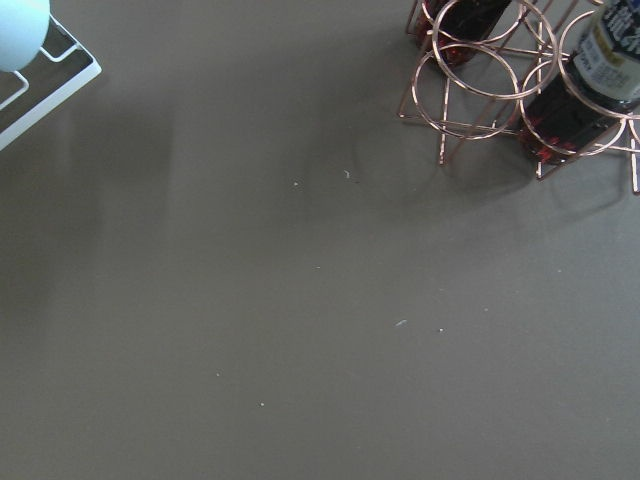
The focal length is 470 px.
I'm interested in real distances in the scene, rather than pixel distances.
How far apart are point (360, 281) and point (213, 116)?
0.649 feet

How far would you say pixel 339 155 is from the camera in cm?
41.6

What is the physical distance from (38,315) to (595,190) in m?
0.488

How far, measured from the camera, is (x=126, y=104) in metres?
0.418

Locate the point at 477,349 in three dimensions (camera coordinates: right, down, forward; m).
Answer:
(0.129, 0.088, 0.381)

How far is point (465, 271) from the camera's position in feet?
1.301

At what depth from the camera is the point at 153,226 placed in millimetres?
392

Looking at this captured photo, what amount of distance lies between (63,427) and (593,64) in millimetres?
459

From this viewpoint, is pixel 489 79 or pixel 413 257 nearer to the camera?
pixel 413 257

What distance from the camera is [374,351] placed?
0.377 metres

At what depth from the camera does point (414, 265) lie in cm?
39.6

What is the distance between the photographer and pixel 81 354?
0.365 meters

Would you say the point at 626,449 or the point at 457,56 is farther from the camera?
the point at 457,56

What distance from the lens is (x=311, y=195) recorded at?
15.98 inches

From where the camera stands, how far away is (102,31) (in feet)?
1.424

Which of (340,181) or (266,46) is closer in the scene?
(340,181)

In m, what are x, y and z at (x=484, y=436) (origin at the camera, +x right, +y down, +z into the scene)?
(0.129, 0.152, 0.365)

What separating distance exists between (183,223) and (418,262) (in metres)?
0.202

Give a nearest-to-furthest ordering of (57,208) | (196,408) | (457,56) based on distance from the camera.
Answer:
1. (196,408)
2. (57,208)
3. (457,56)

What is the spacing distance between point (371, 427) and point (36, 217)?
0.325 metres

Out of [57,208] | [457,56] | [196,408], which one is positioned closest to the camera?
[196,408]

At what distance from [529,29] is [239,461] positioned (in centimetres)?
46.8

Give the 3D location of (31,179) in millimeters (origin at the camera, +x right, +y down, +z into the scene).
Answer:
(-247, -54, 397)
